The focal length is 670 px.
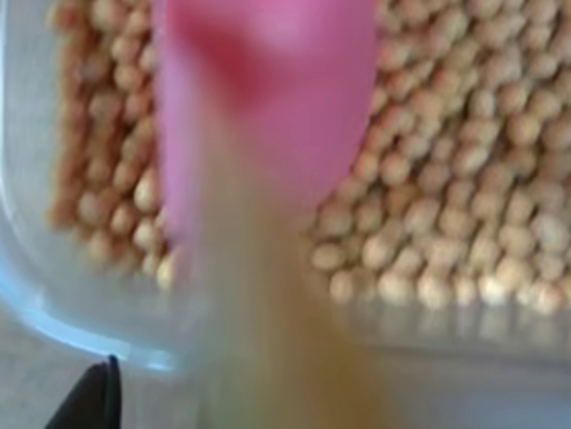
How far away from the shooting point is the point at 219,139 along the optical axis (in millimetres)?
116

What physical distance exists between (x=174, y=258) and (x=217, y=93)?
0.132 feet

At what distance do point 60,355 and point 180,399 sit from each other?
0.040m

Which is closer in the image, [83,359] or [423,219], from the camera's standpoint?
[423,219]

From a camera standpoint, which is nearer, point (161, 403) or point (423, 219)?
point (423, 219)

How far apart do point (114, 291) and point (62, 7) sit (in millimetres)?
61

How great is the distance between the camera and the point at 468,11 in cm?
13.7

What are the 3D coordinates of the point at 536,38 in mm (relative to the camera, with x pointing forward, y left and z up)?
(136, -47, 34)

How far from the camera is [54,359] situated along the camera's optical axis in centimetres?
20.1

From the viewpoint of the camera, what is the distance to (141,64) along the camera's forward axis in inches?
5.45

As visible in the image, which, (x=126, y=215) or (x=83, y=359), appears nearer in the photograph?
(x=126, y=215)

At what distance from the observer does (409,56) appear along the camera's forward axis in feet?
0.456

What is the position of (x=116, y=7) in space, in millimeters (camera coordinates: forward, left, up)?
(135, 36, 44)

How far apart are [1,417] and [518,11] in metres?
0.185

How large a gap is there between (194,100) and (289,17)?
0.022 meters

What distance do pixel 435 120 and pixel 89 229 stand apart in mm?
74

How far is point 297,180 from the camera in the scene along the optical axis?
0.418 feet

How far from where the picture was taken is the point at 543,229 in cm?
13.5

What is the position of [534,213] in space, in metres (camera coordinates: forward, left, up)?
(0.136, -0.046, 0.001)

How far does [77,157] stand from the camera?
137mm

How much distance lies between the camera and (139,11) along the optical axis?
13.7 centimetres
